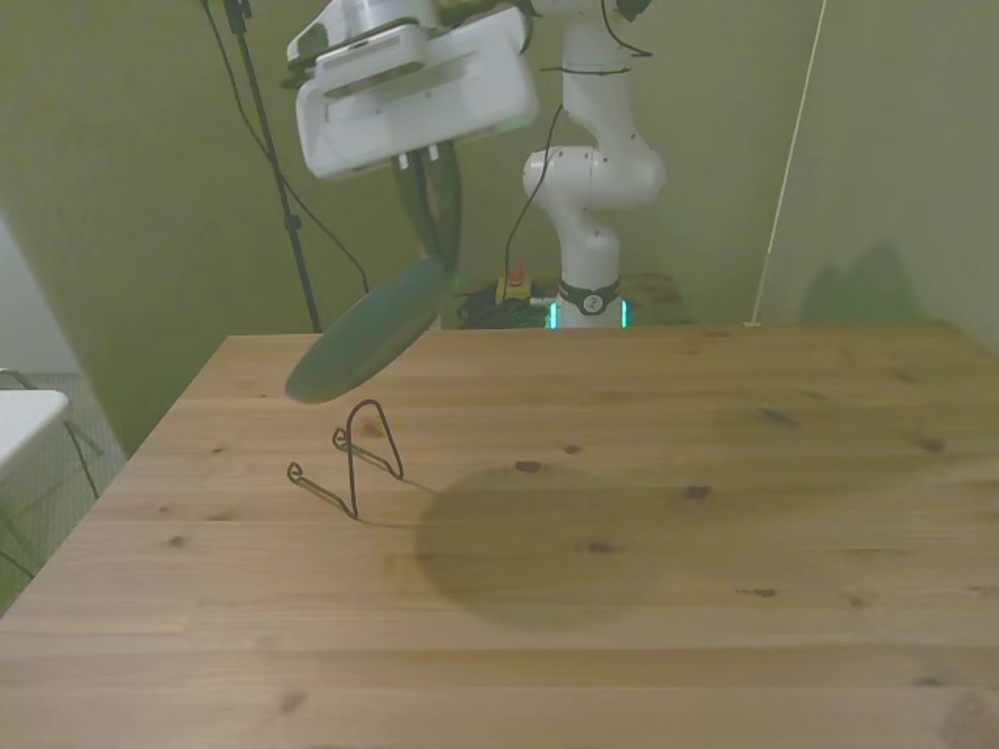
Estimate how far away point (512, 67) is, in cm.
45.2
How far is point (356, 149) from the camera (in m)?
0.503
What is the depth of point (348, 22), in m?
0.460
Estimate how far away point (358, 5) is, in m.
0.452
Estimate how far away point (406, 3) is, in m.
0.450
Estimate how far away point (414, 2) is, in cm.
45.3
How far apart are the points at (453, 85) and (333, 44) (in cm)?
9.9
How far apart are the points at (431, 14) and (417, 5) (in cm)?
1.3
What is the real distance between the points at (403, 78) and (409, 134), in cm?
4.3
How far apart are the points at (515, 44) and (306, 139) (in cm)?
18.9
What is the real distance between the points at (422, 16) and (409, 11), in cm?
1.0
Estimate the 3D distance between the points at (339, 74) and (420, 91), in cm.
7.0
